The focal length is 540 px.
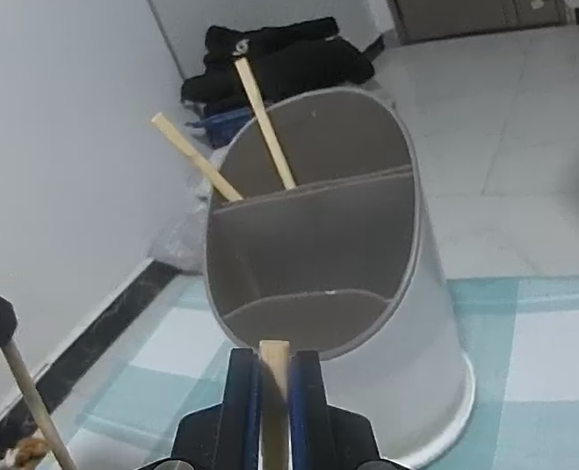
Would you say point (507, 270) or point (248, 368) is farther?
point (507, 270)

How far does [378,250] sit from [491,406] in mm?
118

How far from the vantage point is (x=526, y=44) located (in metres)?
2.02

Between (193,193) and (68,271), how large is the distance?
17.56 inches

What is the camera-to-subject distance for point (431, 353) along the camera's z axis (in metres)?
0.24

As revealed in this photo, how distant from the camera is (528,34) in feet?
7.01

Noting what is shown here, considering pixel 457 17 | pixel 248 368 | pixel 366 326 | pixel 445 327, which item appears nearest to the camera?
pixel 248 368

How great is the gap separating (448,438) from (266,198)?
0.16m

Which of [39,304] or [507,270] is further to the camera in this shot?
[39,304]

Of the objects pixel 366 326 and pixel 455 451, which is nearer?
pixel 366 326

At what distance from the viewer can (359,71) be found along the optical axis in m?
1.56

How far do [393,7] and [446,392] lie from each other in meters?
2.56

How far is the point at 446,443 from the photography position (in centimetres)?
25.9

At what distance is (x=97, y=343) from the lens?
120.0cm

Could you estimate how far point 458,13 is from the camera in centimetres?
235.3

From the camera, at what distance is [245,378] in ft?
0.35

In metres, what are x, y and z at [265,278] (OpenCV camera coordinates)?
(-0.012, 0.023, 0.281)

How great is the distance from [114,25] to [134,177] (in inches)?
15.56

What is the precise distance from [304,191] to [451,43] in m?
2.39

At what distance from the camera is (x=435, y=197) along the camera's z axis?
129.6 cm

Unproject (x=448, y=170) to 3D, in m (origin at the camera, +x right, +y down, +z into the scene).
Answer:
(0.420, -0.168, 1.383)

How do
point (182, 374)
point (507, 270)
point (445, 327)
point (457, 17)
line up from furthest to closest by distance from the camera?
point (457, 17)
point (507, 270)
point (182, 374)
point (445, 327)

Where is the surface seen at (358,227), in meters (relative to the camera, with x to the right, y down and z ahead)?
(0.032, -0.004, 0.252)
